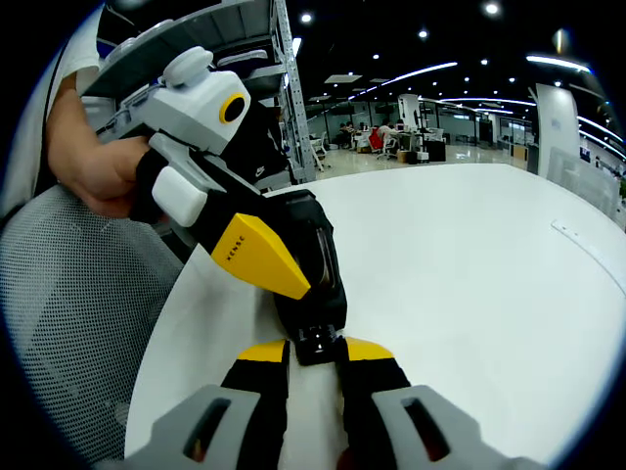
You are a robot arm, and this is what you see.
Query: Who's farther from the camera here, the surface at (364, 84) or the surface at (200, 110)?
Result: the surface at (364, 84)
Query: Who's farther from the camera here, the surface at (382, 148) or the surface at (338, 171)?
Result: the surface at (382, 148)
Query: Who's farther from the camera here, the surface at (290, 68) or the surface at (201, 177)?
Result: the surface at (290, 68)
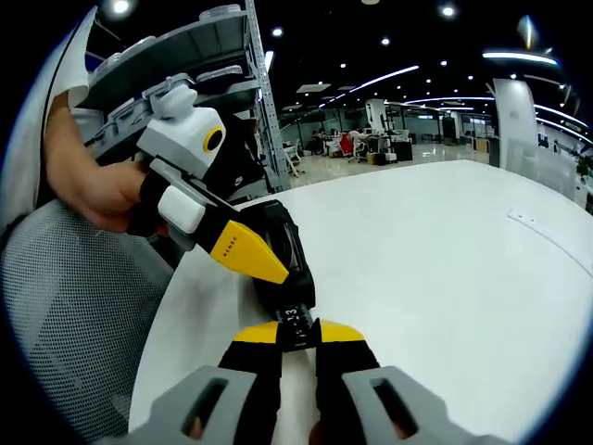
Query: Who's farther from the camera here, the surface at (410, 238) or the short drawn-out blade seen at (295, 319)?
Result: the surface at (410, 238)
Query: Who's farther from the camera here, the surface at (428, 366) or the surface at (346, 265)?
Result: the surface at (346, 265)
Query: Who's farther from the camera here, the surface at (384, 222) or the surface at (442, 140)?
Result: the surface at (442, 140)
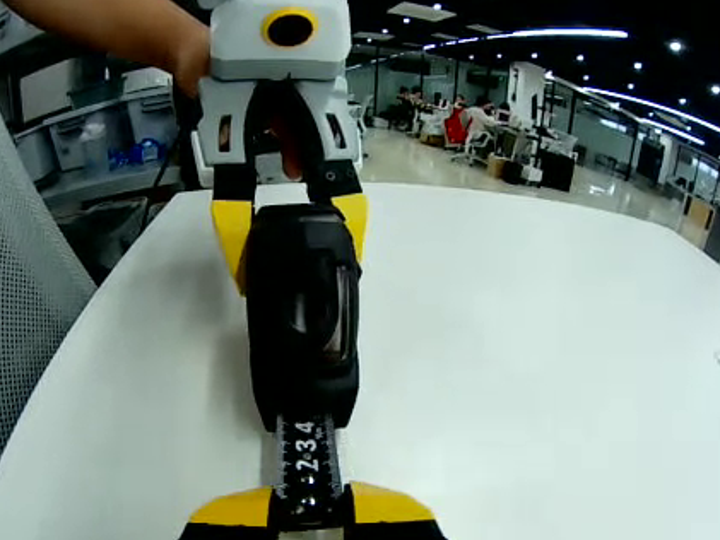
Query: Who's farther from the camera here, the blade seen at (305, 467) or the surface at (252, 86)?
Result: the surface at (252, 86)
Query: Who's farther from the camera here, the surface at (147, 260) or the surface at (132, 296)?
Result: the surface at (147, 260)
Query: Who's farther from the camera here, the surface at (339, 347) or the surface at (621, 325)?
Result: the surface at (621, 325)
